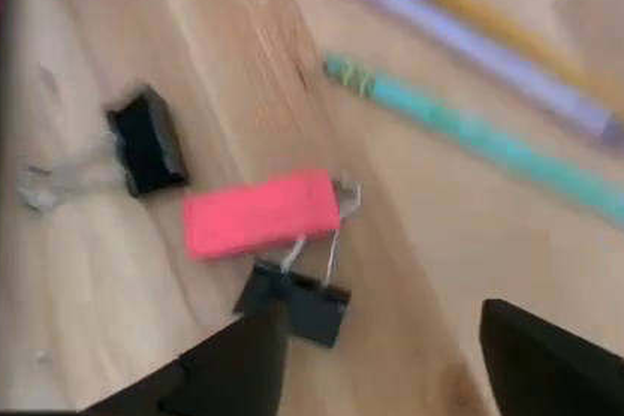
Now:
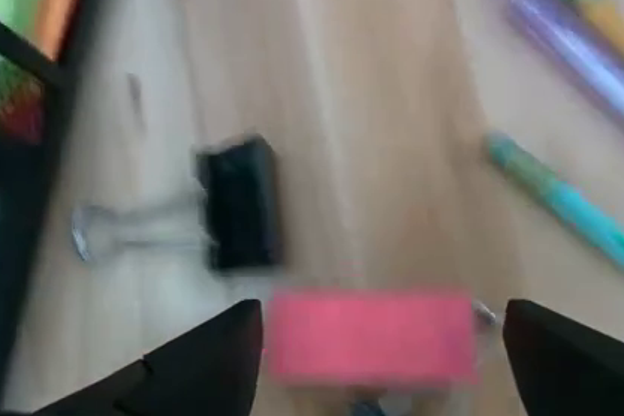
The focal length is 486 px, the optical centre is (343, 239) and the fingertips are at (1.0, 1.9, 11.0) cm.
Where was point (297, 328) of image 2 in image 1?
[202, 218]
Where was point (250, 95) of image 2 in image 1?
[137, 60]
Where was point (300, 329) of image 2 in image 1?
[204, 218]
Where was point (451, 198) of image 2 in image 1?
[305, 108]
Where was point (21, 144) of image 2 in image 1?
out of view
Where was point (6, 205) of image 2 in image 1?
out of view
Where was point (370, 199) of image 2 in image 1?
[244, 120]
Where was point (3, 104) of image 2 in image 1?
out of view
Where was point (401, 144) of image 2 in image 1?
[261, 77]
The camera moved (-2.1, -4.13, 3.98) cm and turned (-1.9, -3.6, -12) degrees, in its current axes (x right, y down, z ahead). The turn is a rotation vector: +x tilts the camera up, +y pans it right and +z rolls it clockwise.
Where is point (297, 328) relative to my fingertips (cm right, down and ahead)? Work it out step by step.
In image 1: (202, 218)
Lens distortion: small
Without the rotation = (202, 218) rotated by (1.9, 3.6, 12) degrees = (243, 177)
Shift in y = 177 - 328 = -151 px
Pixels from centre = 177 - 239 = -62 px
Depth = (focal length * move down - pixels from centre * move ahead) / shift = (486 * (-4.13) - (-62) * 3.98) / (-151) = (-2007.18 - (-246.76)) / (-151) = -1760.42 / (-151) = 11.7 cm
Right of the camera = (x - centre x) * depth / focal length = (297 - 343) * 11.7 / 486 = -1.1 cm
Down from the camera = (y - centre y) * depth / focal length = (328 - 239) * 11.7 / 486 = 2.1 cm
From the fingertips = (right, down, depth) - fingertips = (-1.1, 2.1, 11.7) - (1.0, 1.9, 11.0) = (-2.1, 0.2, 0.7) cm
Is that point where the fingertips would close? maybe
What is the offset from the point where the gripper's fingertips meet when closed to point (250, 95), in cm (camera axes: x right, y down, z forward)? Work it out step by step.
In image 1: (137, 60)
Lens distortion: small
Without the rotation = (137, 60) rotated by (1.9, 3.6, 12) degrees = (212, 10)
Shift in y = 10 - 95 = -85 px
Pixels from centre = 10 - 239 = -229 px
Depth = (focal length * move down - pixels from centre * move ahead) / shift = (486 * (-4.13) - (-229) * 3.98) / (-85) = (-2007.18 - (-911.42)) / (-85) = -1095.76 / (-85) = 12.9 cm
Right of the camera = (x - centre x) * depth / focal length = (250 - 343) * 12.9 / 486 = -2.5 cm
Down from the camera = (y - centre y) * depth / focal length = (95 - 239) * 12.9 / 486 = -3.8 cm
From the fingertips = (right, down, depth) - fingertips = (-2.5, -3.8, 12.9) - (1.0, 1.9, 11.0) = (-3.5, -5.7, 1.9) cm
Is that point where the fingertips would close? no
